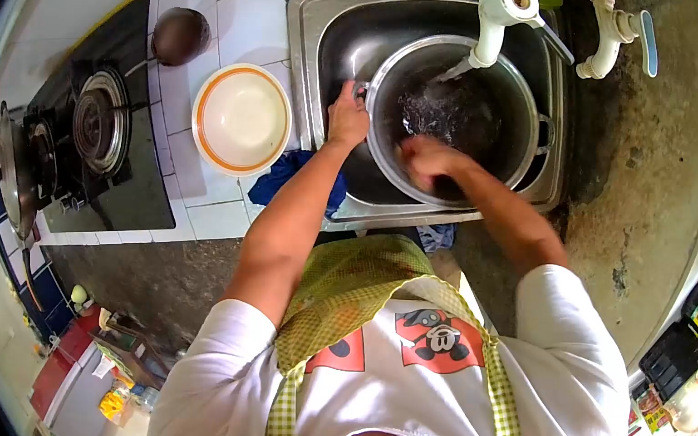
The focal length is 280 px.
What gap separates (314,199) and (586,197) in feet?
1.567

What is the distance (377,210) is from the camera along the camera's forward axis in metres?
0.490

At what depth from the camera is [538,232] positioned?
29.3cm

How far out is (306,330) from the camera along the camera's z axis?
24.3 centimetres

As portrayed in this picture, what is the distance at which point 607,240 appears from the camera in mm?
316

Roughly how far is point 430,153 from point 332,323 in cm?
31.6

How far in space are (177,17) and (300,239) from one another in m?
0.417

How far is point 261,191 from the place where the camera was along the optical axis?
1.569 feet

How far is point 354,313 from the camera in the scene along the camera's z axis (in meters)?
0.245

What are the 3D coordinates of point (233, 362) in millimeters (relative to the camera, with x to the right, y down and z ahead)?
(-97, 118, 193)

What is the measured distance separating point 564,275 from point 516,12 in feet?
0.852

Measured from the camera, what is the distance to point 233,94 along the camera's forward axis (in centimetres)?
39.6

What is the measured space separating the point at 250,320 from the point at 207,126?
1.164ft

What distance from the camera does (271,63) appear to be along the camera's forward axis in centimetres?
40.0

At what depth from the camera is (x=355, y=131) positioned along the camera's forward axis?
0.413 metres

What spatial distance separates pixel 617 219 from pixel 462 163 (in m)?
0.288

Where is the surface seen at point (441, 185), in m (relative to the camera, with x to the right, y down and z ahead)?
(0.180, -0.063, 0.524)

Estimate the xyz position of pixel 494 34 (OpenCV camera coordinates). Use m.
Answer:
(0.115, -0.152, 0.169)
